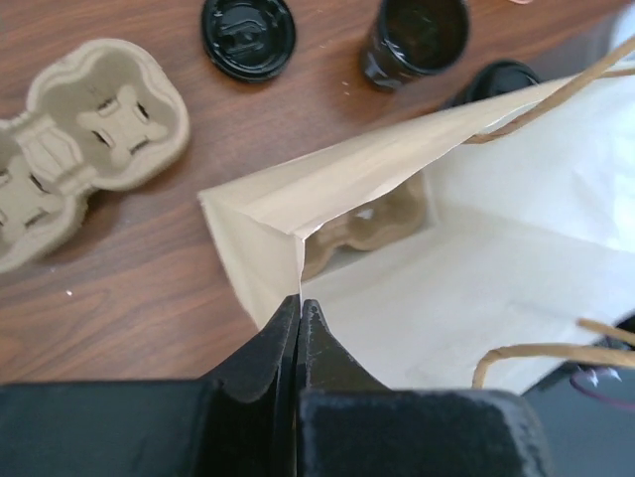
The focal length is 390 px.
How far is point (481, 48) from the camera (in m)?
0.46
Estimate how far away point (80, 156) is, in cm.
30.1
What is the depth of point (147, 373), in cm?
38.4
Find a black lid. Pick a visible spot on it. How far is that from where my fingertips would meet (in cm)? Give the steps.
Where the fingertips would meet: pixel (302, 305), depth ≈ 14.8 cm
Black lid: pixel (248, 34), depth ≈ 37.2 cm
Forward = object depth − fingertip depth = 37.2 − 14.8 = 22.4 cm
Right of the fingertips ≈ -6.5 cm
Down from the fingertips ≈ -22.5 cm
Straight-line distance = √(forward² + right² + down²) = √(22.4² + (-6.5)² + (-22.5)²) = 32.4 cm
